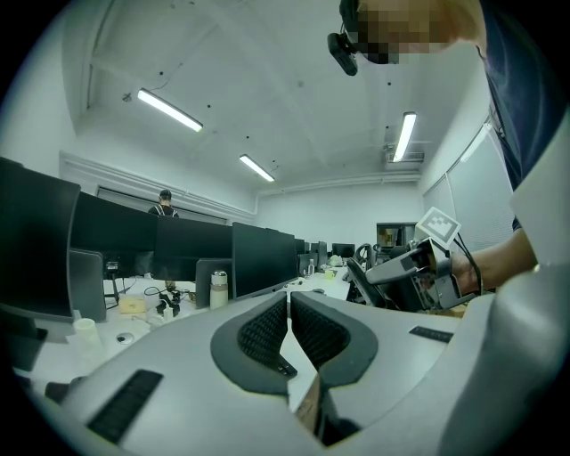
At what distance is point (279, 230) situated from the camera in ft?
14.070

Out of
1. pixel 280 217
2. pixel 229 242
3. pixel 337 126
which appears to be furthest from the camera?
pixel 280 217

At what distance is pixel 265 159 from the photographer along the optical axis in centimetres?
357.1

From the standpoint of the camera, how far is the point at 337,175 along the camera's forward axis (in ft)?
12.013

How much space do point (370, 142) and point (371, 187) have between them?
1214mm

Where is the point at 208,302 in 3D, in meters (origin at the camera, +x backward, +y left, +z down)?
(-0.579, 0.392, 0.383)

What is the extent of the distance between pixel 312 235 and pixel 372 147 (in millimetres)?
2872

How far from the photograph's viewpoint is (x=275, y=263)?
73.3cm

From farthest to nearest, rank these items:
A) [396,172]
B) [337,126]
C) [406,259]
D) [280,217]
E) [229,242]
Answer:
[280,217], [396,172], [337,126], [229,242], [406,259]

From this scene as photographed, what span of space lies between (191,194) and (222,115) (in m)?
1.852

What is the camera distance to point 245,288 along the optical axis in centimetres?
52.0

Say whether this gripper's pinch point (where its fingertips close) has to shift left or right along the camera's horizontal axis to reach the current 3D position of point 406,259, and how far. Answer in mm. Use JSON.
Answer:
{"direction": "right", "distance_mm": 171}

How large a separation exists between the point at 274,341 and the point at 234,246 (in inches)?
18.91

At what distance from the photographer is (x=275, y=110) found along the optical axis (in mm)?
2100

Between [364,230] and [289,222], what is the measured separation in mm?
2201

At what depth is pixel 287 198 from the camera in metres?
4.376

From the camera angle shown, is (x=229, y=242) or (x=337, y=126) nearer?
(x=229, y=242)

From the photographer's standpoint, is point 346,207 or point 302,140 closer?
point 302,140

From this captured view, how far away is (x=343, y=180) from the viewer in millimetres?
3426

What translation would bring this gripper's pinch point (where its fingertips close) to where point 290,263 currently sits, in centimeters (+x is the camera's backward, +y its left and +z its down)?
(-76.7, -2.5, 18.5)

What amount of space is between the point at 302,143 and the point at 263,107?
4.174 feet

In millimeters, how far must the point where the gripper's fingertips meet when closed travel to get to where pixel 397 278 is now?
162

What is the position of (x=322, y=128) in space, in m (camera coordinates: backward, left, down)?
(-2.465, -0.798, -2.133)

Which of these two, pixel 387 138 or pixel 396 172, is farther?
pixel 396 172

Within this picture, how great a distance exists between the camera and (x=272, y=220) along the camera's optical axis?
443.8cm

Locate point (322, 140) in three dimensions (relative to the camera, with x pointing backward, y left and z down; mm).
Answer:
(-2791, -873, -2061)

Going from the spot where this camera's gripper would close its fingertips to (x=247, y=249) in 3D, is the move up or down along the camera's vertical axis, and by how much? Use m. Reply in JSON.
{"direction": "down", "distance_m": 0.045}
